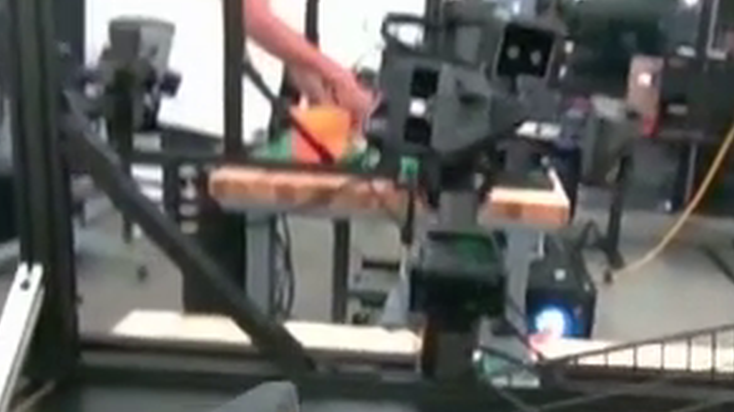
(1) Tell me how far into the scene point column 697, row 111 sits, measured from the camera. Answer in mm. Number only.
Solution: 3881
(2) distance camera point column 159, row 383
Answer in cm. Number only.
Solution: 77.3
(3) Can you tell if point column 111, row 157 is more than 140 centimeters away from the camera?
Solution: No.
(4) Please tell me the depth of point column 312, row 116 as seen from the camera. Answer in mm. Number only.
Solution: 2015
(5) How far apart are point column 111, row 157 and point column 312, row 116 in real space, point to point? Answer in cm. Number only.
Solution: 124.6
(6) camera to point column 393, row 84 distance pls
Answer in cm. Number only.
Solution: 54.7
